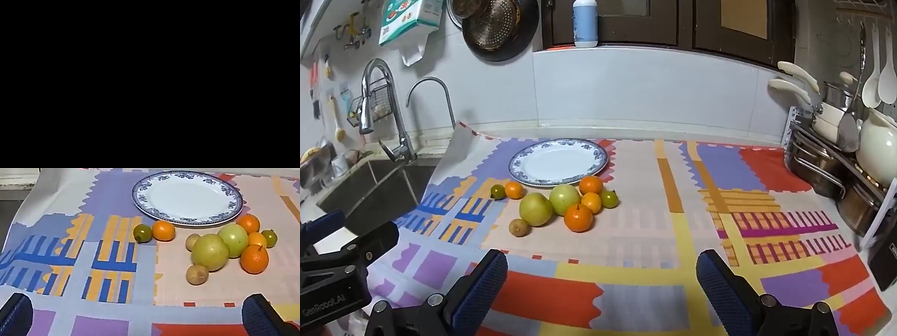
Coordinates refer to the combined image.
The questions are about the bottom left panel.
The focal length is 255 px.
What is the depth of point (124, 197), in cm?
50.6
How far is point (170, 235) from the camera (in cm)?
38.2
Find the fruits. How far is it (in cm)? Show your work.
Position in the image: (223, 247)
Edges: (204, 267), (216, 235)
Size in the image = √((216 − 204)² + (267 − 235)²) = 34 px
Real size ≈ 4.4 cm
Distance from the camera = focal length × real size ÷ size in the image = 255 × 4.4 ÷ 34 = 33.0 cm
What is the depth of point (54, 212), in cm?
46.8
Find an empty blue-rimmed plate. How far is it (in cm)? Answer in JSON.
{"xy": [232, 191], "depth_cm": 50.4}
